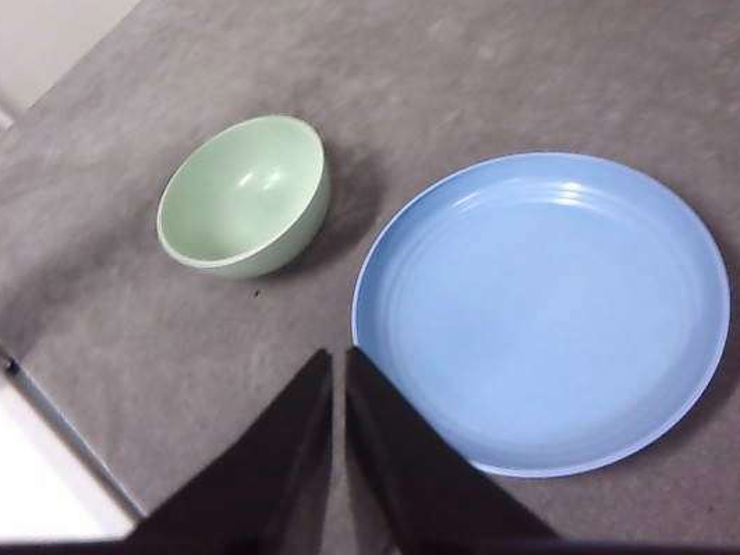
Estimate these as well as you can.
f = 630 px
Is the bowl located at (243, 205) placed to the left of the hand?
Yes.
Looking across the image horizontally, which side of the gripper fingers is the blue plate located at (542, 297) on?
Right.
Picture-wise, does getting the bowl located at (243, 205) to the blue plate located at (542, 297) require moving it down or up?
Down.
